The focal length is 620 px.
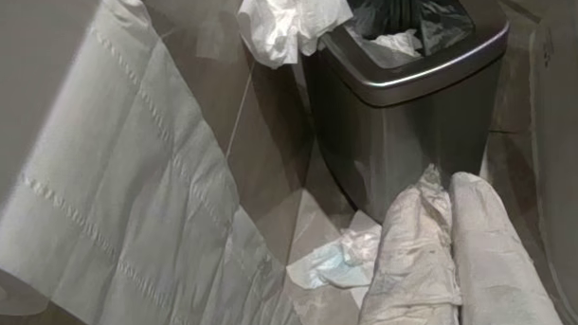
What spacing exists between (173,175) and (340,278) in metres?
0.587

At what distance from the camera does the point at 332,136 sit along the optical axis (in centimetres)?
73.4

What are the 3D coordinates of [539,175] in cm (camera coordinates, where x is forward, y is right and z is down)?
(81.2, 34.9, 1.7)

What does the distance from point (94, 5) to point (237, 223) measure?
0.145m

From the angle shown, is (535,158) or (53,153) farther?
(535,158)

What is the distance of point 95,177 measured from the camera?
0.203 m

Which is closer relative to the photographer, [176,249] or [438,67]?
[176,249]

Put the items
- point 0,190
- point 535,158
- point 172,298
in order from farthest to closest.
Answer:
point 535,158
point 172,298
point 0,190

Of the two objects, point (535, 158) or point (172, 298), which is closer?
point (172, 298)

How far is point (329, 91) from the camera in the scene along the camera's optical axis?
66.4 cm

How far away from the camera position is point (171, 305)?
0.260 meters

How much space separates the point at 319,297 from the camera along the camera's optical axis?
2.628 ft

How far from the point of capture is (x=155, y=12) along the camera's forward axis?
43.6cm

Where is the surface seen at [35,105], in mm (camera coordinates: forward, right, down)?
(186, -69, -15)

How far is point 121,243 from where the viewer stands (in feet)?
0.715

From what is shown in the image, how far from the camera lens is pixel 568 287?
2.266 feet

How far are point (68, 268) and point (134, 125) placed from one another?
54 mm

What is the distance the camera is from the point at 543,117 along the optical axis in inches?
32.00

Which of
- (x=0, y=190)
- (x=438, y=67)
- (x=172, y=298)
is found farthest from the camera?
(x=438, y=67)

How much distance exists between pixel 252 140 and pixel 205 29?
168 mm

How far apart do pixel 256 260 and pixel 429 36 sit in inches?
18.36

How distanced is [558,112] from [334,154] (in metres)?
0.286

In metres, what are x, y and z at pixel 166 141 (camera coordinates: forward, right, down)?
(0.243, -0.045, -0.007)
